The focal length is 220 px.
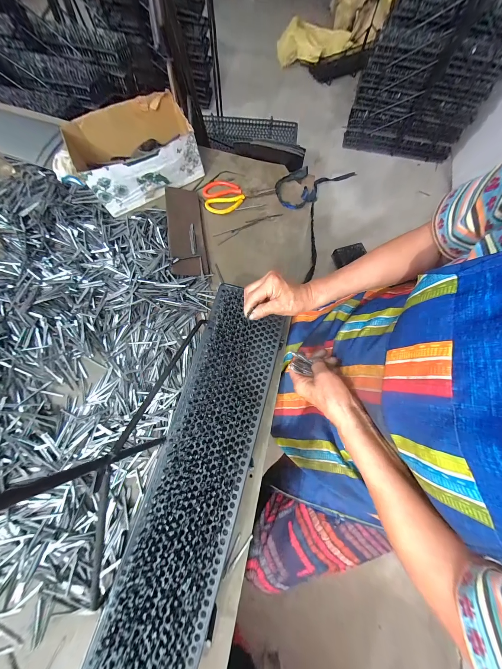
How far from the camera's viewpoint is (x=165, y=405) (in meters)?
0.436

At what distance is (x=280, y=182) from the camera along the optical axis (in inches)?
24.25

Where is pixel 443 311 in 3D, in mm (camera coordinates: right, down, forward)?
(188, -22, 218)

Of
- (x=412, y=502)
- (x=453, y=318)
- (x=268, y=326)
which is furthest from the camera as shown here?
(x=268, y=326)

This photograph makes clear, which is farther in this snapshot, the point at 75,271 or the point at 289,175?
the point at 289,175

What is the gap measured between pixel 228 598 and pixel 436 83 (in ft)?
6.161

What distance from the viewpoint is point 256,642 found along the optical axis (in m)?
0.733

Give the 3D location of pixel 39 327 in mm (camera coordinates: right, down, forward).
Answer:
(-453, -16, 477)

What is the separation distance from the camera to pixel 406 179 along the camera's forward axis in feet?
4.026

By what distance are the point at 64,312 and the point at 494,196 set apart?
2.345 ft

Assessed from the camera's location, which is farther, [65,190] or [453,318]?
[65,190]

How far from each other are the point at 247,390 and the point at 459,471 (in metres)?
0.276

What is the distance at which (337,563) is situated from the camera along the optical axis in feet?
1.210

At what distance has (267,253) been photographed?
0.564 meters

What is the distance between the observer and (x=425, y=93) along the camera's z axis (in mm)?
1026

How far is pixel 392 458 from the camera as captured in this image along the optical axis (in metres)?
0.269

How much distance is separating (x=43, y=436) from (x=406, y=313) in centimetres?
63.4

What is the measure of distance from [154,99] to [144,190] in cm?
22.9

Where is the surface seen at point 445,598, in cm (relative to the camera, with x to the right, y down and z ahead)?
(19.0, 25.8, 21.7)

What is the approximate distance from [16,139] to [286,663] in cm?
190.7

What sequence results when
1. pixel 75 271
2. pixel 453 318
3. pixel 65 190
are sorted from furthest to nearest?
pixel 65 190 > pixel 75 271 > pixel 453 318

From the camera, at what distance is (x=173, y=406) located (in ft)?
1.431

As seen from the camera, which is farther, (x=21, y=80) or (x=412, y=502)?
(x=21, y=80)
